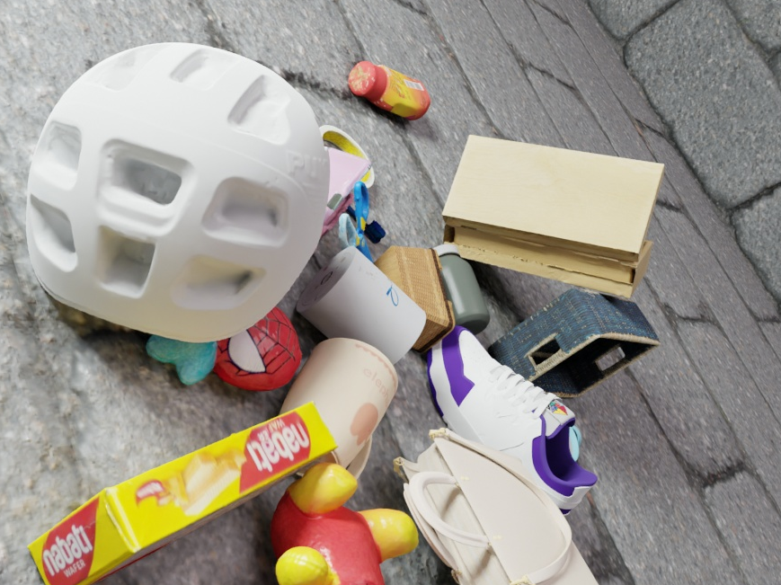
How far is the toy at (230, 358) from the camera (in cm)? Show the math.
Edges: (150, 356), (291, 324)
Actual size: about 11.9 cm
Size in the image = sqrt((291 - 150)^2 + (356 - 324)^2) = 145 px
Focal length: about 820 px
Depth = focal length * actual size / size in the image = 820 * 11.9 / 145 = 67.3 cm
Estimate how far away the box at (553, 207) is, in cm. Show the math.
Edges: (442, 210), (651, 245)
Actual size: about 27.0 cm
Size in the image = sqrt((651 - 442)^2 + (245 - 210)^2) = 212 px
Depth = focal length * actual size / size in the image = 820 * 27.0 / 212 = 104.4 cm
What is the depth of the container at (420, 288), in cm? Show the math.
Edges: (391, 245), (434, 344)
Actual size: about 11.9 cm
Size in the image = sqrt((434 - 391)^2 + (344 - 245)^2) = 108 px
Depth = focal length * actual size / size in the image = 820 * 11.9 / 108 = 90.4 cm
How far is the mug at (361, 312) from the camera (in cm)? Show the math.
Edges: (318, 272), (407, 353)
Actual size: about 12.0 cm
Size in the image = sqrt((407 - 318)^2 + (353 - 272)^2) = 120 px
Depth = focal length * actual size / size in the image = 820 * 12.0 / 120 = 82.0 cm
